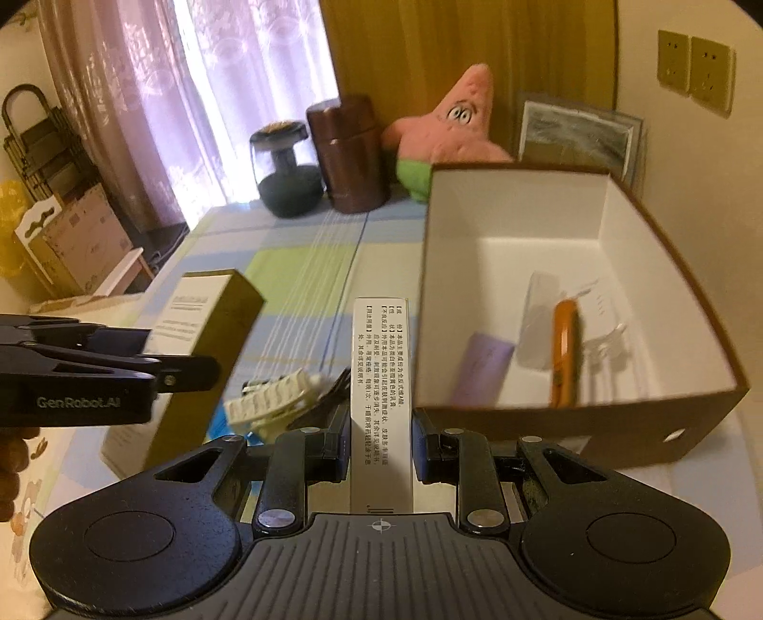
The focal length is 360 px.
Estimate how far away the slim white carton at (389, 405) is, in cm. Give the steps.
Real span ≈ 2.2 cm
Edges: (350, 405), (411, 405)
Span in the image = 411 − 350 = 61 px
Depth = focal length × real span / span in the image = 360 × 2.2 / 61 = 13.0 cm
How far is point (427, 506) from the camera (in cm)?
25.7
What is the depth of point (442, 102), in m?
0.49
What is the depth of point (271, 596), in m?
0.04
